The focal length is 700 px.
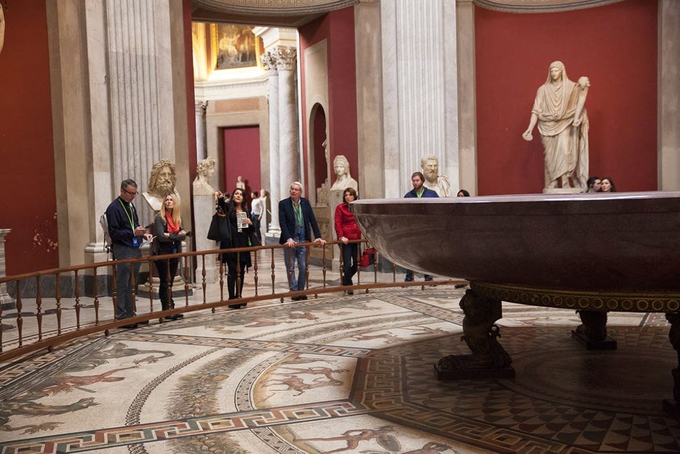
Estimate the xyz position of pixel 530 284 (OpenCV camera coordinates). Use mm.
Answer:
(928, 278, 3418)

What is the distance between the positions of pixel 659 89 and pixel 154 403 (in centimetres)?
1090

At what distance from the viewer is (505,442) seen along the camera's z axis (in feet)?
11.0

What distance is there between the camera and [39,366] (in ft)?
17.1

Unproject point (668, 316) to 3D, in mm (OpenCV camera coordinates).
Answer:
(1806, 491, 3852)

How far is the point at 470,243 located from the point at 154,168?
641 centimetres

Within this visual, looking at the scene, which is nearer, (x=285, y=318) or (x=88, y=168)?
(x=285, y=318)

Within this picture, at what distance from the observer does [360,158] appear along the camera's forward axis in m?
12.0

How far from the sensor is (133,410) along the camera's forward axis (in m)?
4.02

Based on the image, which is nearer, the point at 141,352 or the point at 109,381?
the point at 109,381

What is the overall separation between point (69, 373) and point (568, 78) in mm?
10181

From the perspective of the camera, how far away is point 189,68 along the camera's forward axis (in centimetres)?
1112

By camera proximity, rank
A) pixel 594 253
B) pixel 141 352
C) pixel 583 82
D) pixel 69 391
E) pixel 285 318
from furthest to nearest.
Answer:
pixel 583 82, pixel 285 318, pixel 141 352, pixel 69 391, pixel 594 253

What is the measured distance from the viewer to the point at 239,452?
3.31 meters

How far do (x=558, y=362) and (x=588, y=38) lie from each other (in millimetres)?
9238

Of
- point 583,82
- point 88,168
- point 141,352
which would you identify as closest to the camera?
point 141,352

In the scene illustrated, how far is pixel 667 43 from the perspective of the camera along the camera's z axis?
11.9 m

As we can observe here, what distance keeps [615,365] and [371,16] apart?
28.0 ft

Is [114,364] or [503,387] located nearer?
[503,387]

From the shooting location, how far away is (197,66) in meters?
21.2

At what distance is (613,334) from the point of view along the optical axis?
18.9 feet

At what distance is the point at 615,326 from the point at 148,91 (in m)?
6.50

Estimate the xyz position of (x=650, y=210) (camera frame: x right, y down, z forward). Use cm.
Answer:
(125, -7, 282)
